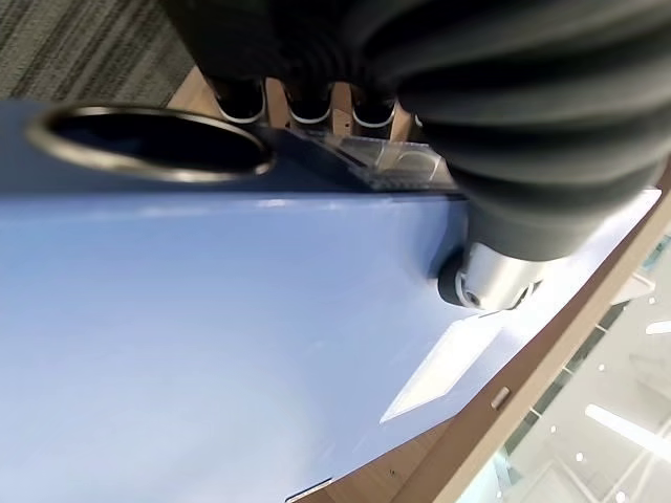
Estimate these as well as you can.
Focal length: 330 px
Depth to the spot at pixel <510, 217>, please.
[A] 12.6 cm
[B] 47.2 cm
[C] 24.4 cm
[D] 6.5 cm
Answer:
D
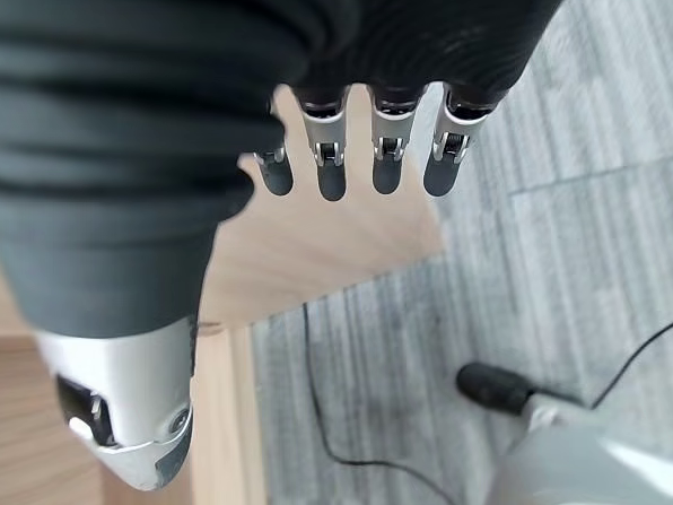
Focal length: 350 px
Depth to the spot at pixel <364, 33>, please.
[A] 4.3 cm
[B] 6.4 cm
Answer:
B
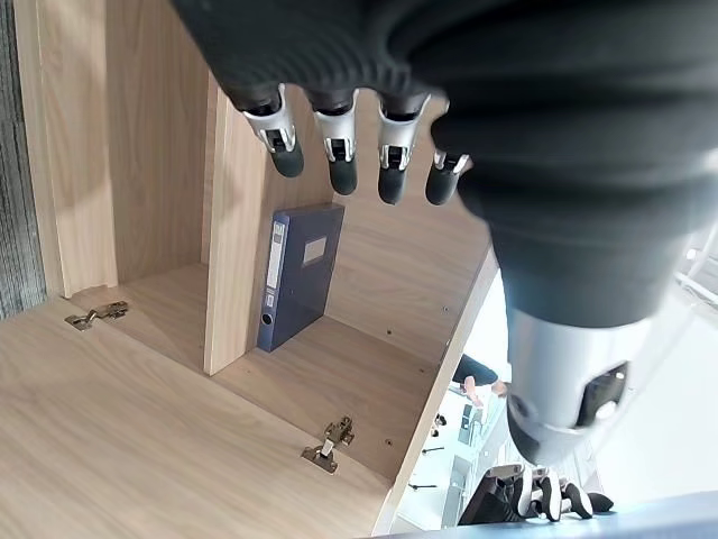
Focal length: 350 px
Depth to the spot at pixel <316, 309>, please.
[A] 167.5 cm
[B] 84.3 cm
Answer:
B
